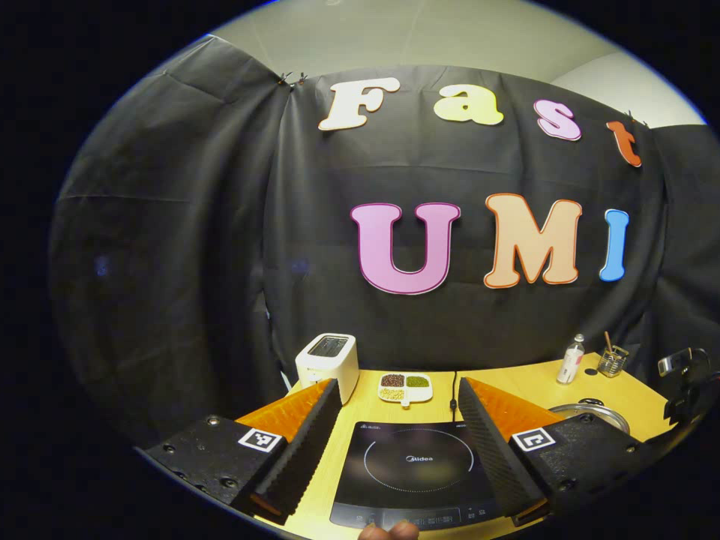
Which is further off, pixel column 275, row 167 or pixel column 218, row 361?
pixel column 275, row 167
distance from camera to the wooden worktop at column 520, row 386? Use cm. Leave out the unit.
50.9
What's the distance to pixel column 552, row 144 from the camera position? Use cm. Leave out the unit.
48.8
Estimate depth: pixel column 337, row 241. Use cm. Leave out the unit.
73.1
distance from pixel column 552, row 144 to the wooden worktop at column 520, row 386? Use cm. Leave out the unit.
89.5
What's the z-distance of pixel column 436, row 294 from the camera? Use cm. Leave out the unit.
66.7
